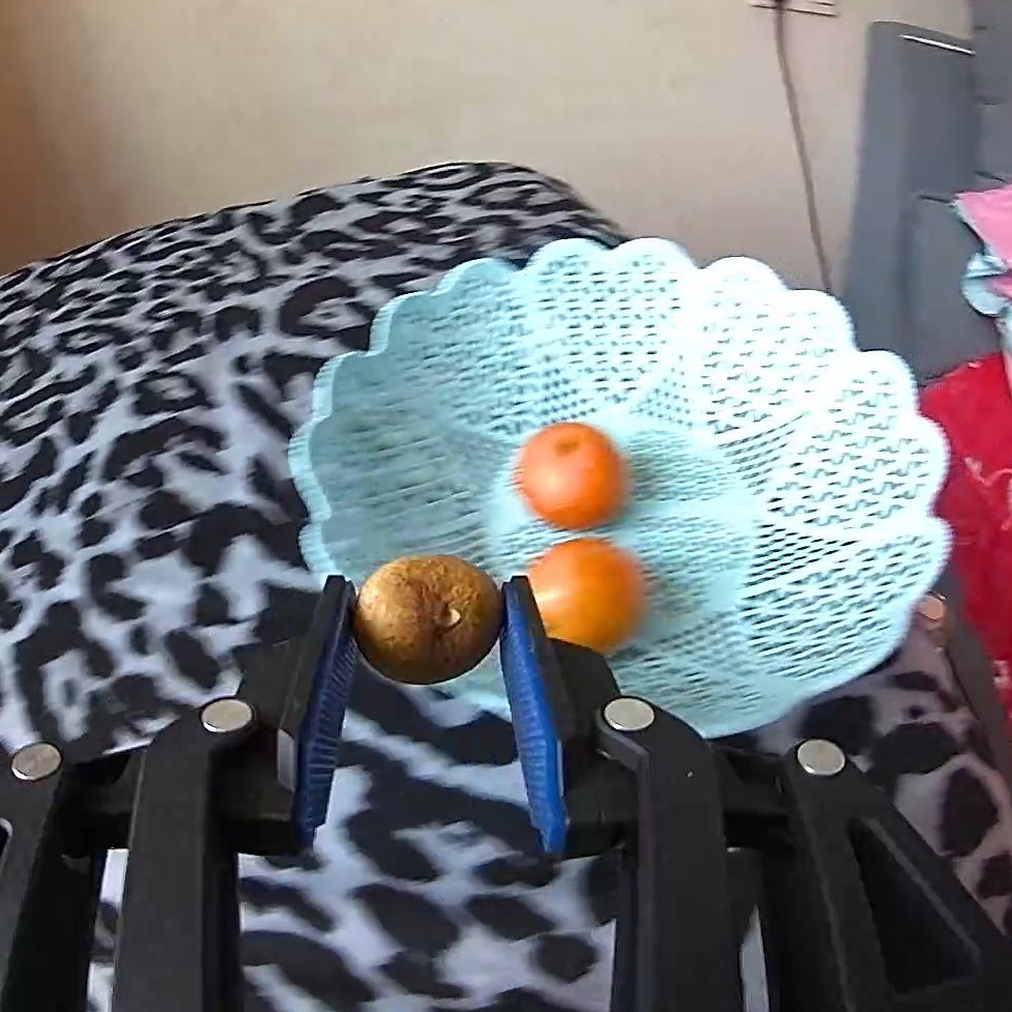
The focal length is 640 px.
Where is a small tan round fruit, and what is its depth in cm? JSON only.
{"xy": [426, 616], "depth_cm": 11.0}
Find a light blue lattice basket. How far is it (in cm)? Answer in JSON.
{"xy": [788, 466], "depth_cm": 22.2}
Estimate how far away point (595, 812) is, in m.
0.067
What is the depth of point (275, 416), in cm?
29.8
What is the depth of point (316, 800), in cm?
7.4
